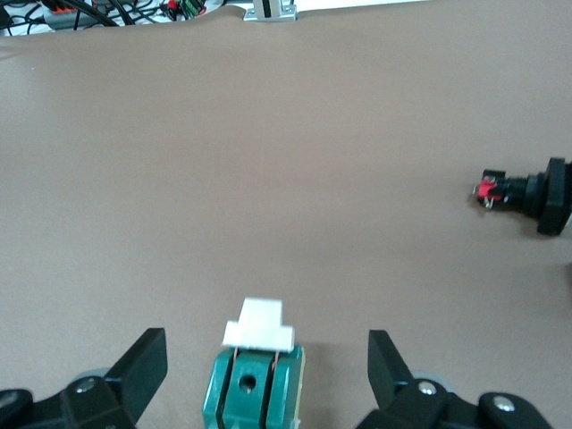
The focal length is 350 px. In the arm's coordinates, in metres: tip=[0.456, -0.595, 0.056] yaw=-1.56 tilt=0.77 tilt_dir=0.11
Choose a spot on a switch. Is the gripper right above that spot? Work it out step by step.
Switch: at (252, 380)
Spot straight below the gripper: (273, 361)
Gap right in the image ≈ -0.011 m
Gap up in the image ≈ -0.009 m
Image right, in the arm's axes = (cos(yaw), sin(yaw)) = (cos(-1.56), sin(-1.56)) = (0.011, -1.000)
Image up, in the arm's axes = (-sin(yaw), cos(yaw)) = (1.000, 0.011)
Move = gap right × image right + gap up × image up = -0.011 × (0.011, -1.000) + (-0.009) × (1.000, 0.011) = (-0.009, 0.011) m
Goal = tip + move = (0.456, -0.595) + (-0.009, 0.011) = (0.447, -0.584) m
Length of the move = √((-0.009)² + 0.011²) = 0.014 m
Lined up (within 0.02 m)? 0.014 < 0.02, so yes
